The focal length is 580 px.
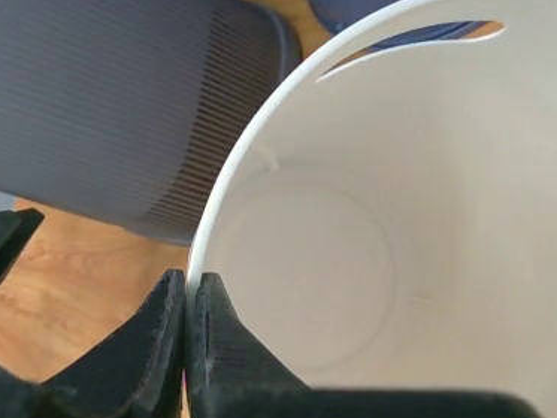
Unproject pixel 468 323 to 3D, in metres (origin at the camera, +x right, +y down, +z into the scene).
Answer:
(0.067, 0.041, 0.215)

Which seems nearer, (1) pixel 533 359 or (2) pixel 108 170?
(1) pixel 533 359

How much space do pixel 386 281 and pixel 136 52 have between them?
0.28 metres

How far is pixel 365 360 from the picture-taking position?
8.40 inches

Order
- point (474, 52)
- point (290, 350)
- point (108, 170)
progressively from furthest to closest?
1. point (108, 170)
2. point (290, 350)
3. point (474, 52)

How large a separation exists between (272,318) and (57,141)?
0.828 ft

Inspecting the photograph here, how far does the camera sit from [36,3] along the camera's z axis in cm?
35.1

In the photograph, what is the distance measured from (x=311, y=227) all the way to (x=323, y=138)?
3.1 centimetres

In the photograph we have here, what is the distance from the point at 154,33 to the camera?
1.376 feet

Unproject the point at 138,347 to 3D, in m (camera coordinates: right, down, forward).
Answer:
(-0.023, 0.022, 0.092)

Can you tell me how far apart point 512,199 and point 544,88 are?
0.134 feet

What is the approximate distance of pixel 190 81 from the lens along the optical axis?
44.5cm

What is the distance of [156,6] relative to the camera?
1.383 feet

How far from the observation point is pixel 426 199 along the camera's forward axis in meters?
0.21

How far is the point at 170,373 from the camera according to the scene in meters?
0.09

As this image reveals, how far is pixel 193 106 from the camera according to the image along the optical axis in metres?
0.45

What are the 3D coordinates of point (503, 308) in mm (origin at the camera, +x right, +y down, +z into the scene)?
(78, 35, 211)

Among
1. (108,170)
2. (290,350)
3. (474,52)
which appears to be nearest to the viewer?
(474,52)

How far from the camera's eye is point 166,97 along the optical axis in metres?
0.43

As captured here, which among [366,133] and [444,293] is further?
[444,293]

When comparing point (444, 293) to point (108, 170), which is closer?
point (444, 293)

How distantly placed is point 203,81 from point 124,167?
9.5cm

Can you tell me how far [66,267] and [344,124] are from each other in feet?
1.99
